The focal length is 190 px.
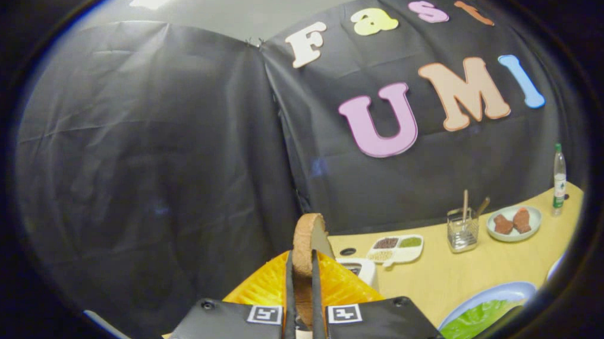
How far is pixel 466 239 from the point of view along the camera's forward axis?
1.089 feet

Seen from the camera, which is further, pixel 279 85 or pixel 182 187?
pixel 279 85

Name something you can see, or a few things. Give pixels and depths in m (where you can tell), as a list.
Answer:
- slim bottle [559,181]
- glass jar [463,231]
- pale blue plate [500,292]
- wooden table [474,268]
- orange-yellow ribbed toaster [270,283]
- white divided dish [396,249]: 0.478 m

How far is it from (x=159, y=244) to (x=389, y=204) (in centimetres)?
86.5

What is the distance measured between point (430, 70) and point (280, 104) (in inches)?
31.38

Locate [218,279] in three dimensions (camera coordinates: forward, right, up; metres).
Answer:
(0.507, -0.283, -0.418)

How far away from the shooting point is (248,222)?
68.2 centimetres

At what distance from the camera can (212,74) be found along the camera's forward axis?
745 mm

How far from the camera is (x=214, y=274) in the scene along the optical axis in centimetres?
50.7

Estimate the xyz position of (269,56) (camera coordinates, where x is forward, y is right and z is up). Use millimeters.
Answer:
(1079, -221, 864)

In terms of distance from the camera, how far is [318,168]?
0.93m

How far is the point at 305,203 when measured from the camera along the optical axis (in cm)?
95.8

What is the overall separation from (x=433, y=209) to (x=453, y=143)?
12.47 inches

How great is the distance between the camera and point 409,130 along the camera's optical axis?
687 millimetres

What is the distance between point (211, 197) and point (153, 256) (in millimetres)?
312

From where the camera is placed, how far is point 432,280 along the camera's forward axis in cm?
28.6

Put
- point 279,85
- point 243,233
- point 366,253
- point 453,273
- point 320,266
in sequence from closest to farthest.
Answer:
point 320,266 → point 453,273 → point 366,253 → point 243,233 → point 279,85

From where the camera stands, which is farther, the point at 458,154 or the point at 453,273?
the point at 458,154
